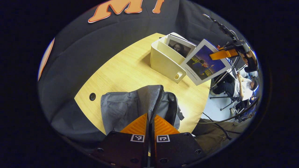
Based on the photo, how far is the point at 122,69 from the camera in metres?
0.469

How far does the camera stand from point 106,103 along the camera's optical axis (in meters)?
0.330

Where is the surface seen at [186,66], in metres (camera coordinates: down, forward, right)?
(-0.112, 0.330, 0.185)

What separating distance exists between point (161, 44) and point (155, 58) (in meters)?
0.106

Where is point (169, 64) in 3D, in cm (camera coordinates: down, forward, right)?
(-12.2, 35.7, 10.2)

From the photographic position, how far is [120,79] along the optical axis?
43.5cm

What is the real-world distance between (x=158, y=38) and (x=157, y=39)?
48 mm

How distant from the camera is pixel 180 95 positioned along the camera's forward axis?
1.392ft

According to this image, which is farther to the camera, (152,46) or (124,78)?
(124,78)

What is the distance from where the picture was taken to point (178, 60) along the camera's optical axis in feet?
1.255

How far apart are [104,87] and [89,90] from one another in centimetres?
12.6

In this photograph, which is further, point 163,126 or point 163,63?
point 163,63

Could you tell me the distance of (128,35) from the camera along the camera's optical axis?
1.482ft

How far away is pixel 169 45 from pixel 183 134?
45.9cm

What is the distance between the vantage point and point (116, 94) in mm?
357

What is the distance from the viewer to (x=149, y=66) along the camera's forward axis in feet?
1.625
